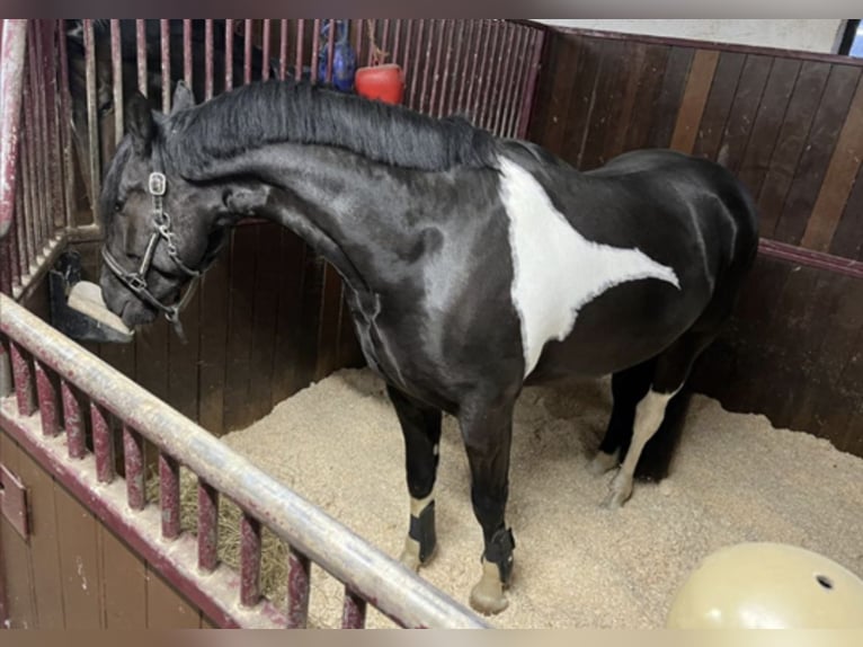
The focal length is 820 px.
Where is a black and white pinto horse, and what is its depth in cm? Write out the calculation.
Position in the image: (447, 263)
Edge pixels: (109, 168), (709, 339)
Size in the image = √((709 − 109)² + (339 − 168)²) = 624 px
Physical size ≈ 185.0 cm
Distance = focal length × physical size ÷ size in the image = 820 × 185.0 ÷ 624 = 243.1 cm
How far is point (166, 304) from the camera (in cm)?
251.6
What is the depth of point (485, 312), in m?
2.386
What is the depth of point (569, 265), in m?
2.561
